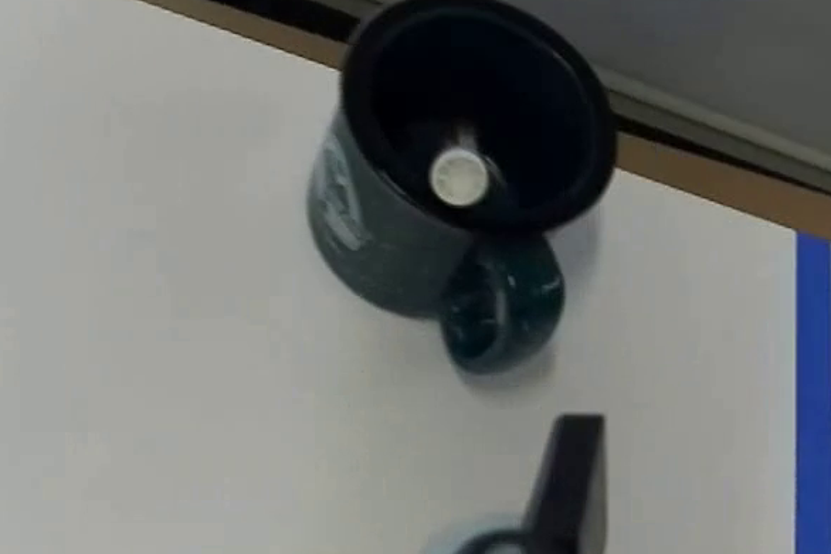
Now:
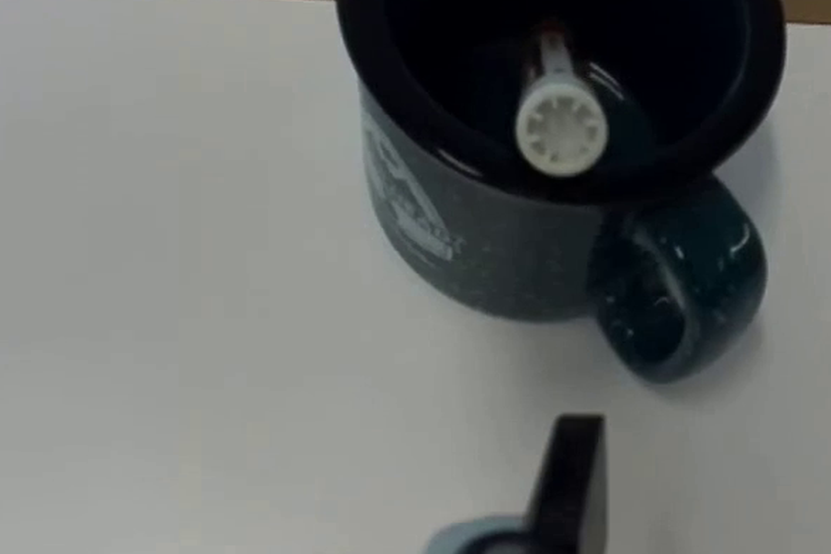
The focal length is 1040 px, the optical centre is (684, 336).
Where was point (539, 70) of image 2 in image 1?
[454, 142]
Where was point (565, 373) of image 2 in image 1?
[409, 360]
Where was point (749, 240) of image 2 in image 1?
[557, 287]
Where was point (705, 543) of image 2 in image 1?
[474, 496]
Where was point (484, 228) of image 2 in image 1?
[388, 230]
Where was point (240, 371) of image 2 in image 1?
[181, 286]
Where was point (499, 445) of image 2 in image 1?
[349, 389]
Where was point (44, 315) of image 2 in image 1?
[55, 208]
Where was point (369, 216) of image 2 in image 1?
[302, 211]
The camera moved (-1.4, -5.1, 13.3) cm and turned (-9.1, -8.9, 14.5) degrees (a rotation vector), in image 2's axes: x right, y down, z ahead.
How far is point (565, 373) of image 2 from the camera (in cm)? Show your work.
Same point in image 1: (409, 360)
Lens distortion: small
Without the rotation = (409, 360) rotated by (9.1, 8.9, -14.5) degrees = (568, 244)
Shift in y = 244 - 373 = -129 px
Pixels from centre = 244 - 336 = -92 px
Depth = (focal length · move down - pixels from centre · move ahead) / shift = (1040 · (-5.1) - (-92) · 13.3) / (-129) = (-5304 - (-1223.6)) / (-129) = -4080.4 / (-129) = 31.6 cm
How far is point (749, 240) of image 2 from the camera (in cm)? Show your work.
Same point in image 1: (557, 287)
Lens distortion: small
Without the rotation = (557, 287) rotated by (9.1, 8.9, -14.5) degrees = (688, 135)
Shift in y = 135 - 240 = -105 px
Pixels from centre = 135 - 336 = -201 px
Depth = (focal length · move down - pixels from centre · move ahead) / shift = (1040 · (-5.1) - (-201) · 13.3) / (-105) = (-5304 - (-2673.3)) / (-105) = -2630.7 / (-105) = 25.1 cm
